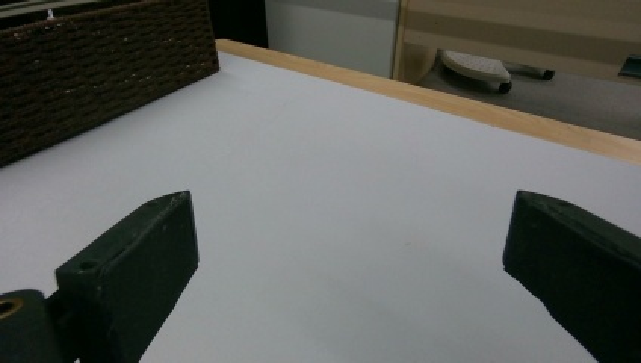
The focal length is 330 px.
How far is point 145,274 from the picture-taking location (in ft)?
0.23

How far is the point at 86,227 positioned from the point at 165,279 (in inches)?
10.72

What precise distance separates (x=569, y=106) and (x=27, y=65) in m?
1.98

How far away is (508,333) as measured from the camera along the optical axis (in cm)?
20.9

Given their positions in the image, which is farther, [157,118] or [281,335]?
[157,118]

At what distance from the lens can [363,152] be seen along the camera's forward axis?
1.188 feet

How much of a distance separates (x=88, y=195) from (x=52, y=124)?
0.408ft

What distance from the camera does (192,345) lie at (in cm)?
20.9

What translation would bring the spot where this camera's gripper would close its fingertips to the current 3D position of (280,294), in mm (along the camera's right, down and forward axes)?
(-37, 74, 123)

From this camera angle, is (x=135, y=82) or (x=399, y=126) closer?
(x=399, y=126)

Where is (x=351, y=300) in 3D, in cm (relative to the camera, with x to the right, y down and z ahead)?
(2.2, 8.4, 23.0)

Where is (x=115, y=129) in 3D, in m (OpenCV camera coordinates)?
(-0.259, -0.066, 0.414)

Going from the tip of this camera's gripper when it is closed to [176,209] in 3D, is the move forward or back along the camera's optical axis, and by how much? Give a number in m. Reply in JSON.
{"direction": "back", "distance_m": 0.030}

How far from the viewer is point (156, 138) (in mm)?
396

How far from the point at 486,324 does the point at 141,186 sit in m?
0.32

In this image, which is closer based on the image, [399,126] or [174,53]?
[399,126]

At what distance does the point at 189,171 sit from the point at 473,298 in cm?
28.7

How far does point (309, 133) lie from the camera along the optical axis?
394 mm

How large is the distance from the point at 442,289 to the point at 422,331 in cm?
3.7

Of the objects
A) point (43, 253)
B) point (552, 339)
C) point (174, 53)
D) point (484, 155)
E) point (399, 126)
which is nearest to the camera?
point (552, 339)

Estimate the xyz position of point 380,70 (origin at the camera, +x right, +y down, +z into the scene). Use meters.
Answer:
(0.284, -0.522, 1.547)

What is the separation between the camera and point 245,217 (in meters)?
0.29

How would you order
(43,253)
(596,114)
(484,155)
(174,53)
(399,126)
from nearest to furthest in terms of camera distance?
(43,253) → (484,155) → (399,126) → (174,53) → (596,114)

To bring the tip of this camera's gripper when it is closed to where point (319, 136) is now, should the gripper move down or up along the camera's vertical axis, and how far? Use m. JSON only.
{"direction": "up", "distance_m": 0.059}

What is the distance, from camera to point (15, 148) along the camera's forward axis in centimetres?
35.7

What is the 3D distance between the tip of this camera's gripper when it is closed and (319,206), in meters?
0.19

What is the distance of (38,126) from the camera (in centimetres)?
36.5
